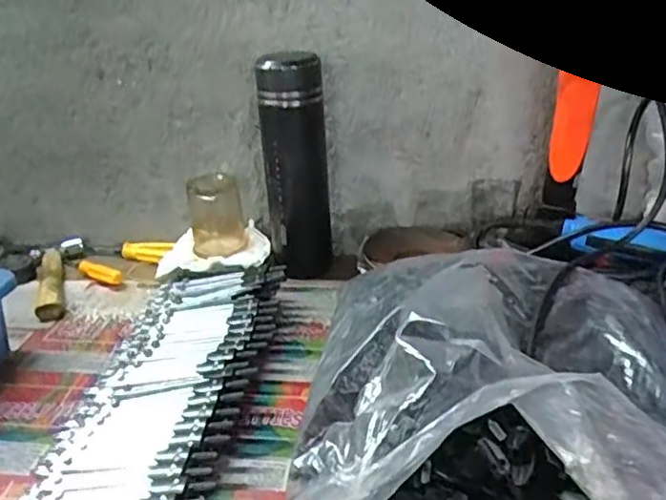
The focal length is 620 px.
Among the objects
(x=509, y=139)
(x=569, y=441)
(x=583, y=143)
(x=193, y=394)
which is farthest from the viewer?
(x=509, y=139)

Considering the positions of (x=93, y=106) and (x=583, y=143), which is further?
(x=93, y=106)

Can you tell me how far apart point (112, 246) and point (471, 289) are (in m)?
0.50

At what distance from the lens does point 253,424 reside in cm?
45.7

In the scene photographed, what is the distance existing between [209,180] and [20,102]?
0.693 ft

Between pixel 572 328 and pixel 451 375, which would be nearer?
pixel 451 375

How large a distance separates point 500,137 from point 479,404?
0.42m

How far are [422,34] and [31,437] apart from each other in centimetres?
48.8

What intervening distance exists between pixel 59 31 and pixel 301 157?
268 millimetres

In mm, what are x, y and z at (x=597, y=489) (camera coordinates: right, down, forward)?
(118, 107, 277)

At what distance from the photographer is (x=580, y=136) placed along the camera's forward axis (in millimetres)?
582

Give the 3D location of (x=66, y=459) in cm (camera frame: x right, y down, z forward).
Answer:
(-17.4, 13.6, 40.6)

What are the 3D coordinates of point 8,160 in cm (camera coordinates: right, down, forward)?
(-36.9, -10.1, 70.7)

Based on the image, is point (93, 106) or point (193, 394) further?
point (93, 106)

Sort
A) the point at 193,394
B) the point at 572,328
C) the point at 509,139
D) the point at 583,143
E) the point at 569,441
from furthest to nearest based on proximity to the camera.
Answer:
the point at 509,139, the point at 583,143, the point at 193,394, the point at 572,328, the point at 569,441

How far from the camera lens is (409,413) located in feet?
0.99

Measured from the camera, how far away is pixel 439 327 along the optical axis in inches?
12.90

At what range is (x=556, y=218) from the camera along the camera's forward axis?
615 millimetres

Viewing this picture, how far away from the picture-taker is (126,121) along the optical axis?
2.141 ft

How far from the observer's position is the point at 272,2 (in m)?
0.60

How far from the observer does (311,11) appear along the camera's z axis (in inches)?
23.81

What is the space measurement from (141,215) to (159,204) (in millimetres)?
24

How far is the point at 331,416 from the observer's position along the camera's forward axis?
0.35m
